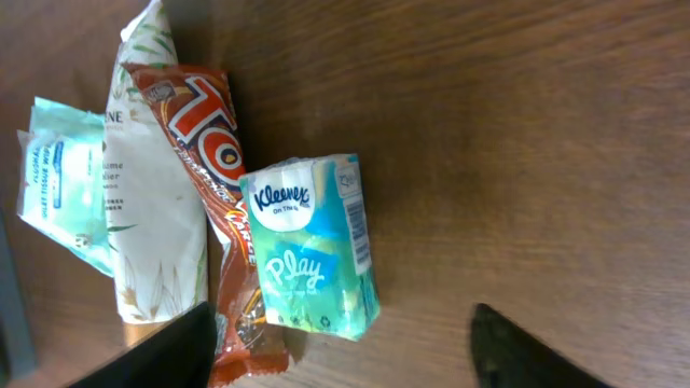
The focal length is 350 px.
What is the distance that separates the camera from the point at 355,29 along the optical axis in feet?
0.508

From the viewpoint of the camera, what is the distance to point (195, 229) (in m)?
0.216

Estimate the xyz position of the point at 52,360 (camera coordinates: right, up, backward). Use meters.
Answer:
(-0.380, -0.220, -0.455)

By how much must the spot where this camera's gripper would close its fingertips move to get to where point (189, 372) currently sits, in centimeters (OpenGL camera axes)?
(-3.4, -0.6, 1.6)

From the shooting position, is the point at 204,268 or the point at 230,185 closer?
the point at 230,185

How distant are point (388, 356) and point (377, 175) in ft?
0.287

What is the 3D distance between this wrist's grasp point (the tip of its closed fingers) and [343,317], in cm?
5.0

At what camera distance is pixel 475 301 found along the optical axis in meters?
0.141

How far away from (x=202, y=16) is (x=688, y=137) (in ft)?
0.758

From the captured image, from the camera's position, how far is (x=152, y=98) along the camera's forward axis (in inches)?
6.56

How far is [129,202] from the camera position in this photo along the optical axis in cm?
20.0

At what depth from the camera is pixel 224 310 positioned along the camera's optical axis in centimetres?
18.7

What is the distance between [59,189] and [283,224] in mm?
196

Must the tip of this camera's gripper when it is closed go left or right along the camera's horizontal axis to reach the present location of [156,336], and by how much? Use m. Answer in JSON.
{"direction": "left", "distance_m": 0.038}

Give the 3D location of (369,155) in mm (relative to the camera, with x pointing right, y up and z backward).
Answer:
(12, 17, -159)

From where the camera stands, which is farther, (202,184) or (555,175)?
(202,184)

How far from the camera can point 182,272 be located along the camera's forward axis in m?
0.209

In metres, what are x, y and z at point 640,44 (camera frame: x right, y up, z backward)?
(0.090, 0.044, -0.104)

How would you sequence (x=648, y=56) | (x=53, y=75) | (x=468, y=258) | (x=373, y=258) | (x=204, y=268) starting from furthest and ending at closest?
1. (x=53, y=75)
2. (x=204, y=268)
3. (x=373, y=258)
4. (x=468, y=258)
5. (x=648, y=56)

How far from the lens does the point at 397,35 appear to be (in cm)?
14.5

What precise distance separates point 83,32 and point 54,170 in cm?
13.0

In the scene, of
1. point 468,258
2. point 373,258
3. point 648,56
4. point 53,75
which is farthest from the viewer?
point 53,75

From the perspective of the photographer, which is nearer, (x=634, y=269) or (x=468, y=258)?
(x=634, y=269)

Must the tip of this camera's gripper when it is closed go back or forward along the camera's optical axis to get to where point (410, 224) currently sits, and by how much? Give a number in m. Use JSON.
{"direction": "forward", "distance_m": 0.058}

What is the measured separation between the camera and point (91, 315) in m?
0.364

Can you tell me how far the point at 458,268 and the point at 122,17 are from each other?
11.26 inches

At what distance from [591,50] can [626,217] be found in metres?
0.055
